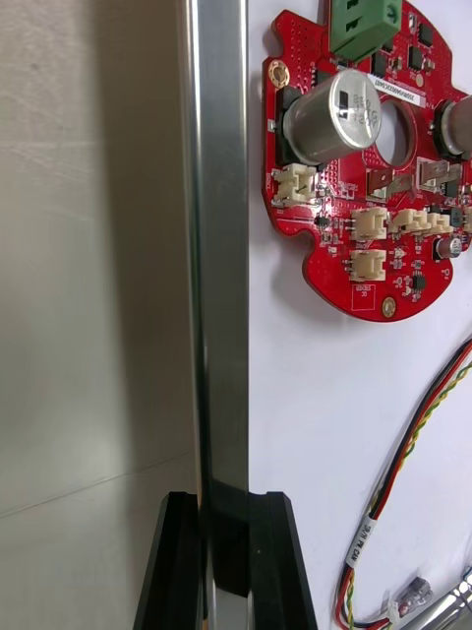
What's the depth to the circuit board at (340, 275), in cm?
Its depth is about 12.8 centimetres.
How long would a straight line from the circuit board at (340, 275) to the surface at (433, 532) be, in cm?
About 18.5 centimetres apart.
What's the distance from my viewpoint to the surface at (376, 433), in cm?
Maybe 17.2 centimetres.
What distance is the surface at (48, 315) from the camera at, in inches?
Depth: 3.8 inches.
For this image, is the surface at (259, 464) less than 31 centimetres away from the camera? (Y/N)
Y
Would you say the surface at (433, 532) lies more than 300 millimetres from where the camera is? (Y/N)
N
